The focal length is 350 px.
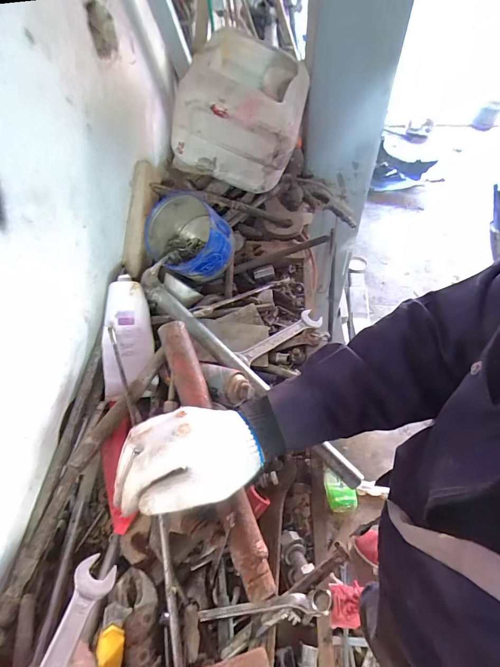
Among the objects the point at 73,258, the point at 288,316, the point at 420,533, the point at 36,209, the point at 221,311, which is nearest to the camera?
the point at 420,533

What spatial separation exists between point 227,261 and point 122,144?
0.967ft

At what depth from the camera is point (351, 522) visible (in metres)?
1.309

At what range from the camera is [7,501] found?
0.392 meters

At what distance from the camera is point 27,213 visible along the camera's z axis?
39.7 cm

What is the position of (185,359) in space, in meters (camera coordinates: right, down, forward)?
(-0.090, 0.036, 0.486)

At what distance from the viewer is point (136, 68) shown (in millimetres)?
675

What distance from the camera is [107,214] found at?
579 millimetres

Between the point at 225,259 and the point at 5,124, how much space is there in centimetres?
35.8

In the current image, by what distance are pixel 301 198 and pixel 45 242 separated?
583 millimetres

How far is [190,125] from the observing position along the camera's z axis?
2.071 ft

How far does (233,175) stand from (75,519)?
629 millimetres

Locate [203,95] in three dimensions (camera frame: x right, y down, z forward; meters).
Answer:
(-0.076, -0.391, 0.572)

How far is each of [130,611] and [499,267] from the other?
1.684 feet

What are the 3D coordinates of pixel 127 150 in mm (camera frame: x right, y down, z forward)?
(-234, -349, 661)

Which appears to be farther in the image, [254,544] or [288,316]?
[288,316]

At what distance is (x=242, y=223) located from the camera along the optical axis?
0.777m

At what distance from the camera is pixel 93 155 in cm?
53.4

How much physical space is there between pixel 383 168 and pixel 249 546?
2.694 meters

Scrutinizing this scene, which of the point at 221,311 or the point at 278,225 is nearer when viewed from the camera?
the point at 221,311

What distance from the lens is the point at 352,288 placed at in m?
1.842

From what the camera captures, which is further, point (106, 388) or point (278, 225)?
point (278, 225)

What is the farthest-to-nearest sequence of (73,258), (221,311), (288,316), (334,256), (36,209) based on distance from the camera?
(334,256)
(288,316)
(221,311)
(73,258)
(36,209)
